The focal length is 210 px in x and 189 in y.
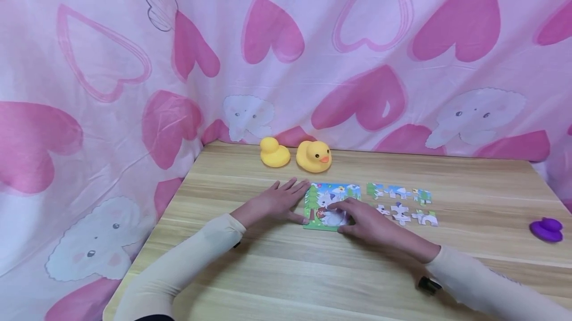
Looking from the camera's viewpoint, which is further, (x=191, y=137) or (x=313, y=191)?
(x=191, y=137)

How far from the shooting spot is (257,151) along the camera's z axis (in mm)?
790

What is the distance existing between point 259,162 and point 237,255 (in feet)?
1.020

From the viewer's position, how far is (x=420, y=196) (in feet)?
1.792

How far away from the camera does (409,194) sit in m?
0.552

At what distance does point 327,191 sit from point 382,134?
252 millimetres

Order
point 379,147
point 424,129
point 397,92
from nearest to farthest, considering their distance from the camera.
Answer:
point 397,92
point 424,129
point 379,147

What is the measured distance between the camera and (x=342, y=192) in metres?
0.570

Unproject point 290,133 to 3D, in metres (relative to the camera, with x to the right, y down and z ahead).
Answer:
(0.015, -0.092, 0.653)

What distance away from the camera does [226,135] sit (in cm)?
72.2

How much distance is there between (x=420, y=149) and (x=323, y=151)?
313mm

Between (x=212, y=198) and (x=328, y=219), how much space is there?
12.95 inches

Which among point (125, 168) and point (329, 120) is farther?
point (329, 120)

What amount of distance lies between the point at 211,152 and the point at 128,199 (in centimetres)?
31.6

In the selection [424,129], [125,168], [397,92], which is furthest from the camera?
[424,129]

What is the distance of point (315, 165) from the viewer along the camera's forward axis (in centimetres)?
59.6

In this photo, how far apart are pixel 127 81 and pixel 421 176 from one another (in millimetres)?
776

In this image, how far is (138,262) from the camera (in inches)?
19.14

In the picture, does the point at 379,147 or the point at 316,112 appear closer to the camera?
the point at 316,112

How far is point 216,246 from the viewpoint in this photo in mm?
372

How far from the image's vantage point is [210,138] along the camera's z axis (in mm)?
739

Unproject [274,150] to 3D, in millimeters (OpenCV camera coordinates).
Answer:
(-33, -31, 634)

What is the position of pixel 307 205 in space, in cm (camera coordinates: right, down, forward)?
(5.8, 13.5, 55.5)
